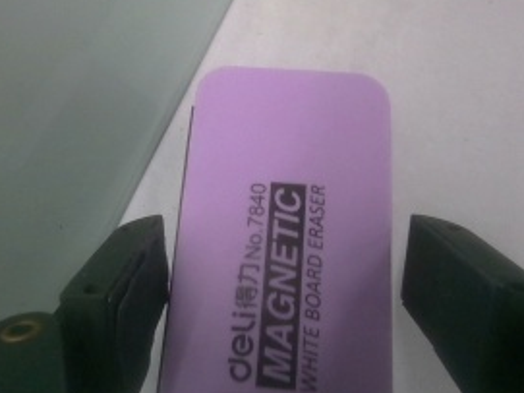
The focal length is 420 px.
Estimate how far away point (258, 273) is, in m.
0.082
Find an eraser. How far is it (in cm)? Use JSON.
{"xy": [291, 241], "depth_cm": 8.4}
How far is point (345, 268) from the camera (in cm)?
8.2
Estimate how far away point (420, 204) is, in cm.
12.9
